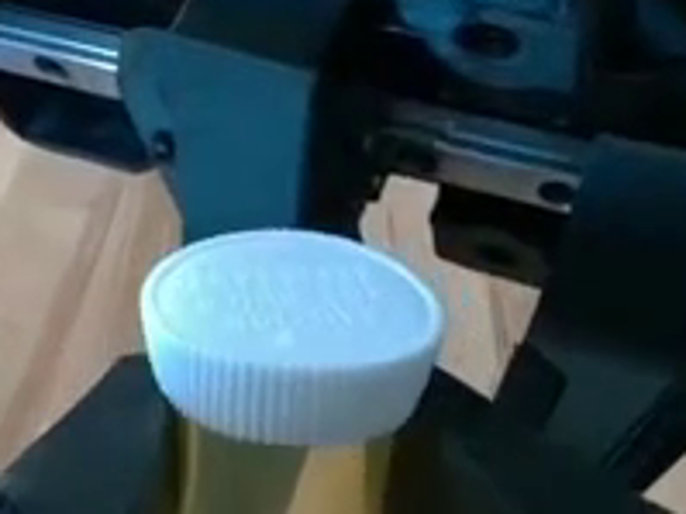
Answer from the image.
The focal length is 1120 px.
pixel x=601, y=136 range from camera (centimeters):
14.0
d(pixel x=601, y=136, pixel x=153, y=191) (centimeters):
30.2
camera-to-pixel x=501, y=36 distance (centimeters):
14.2
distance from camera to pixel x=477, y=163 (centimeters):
15.2
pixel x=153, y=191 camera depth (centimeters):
42.3
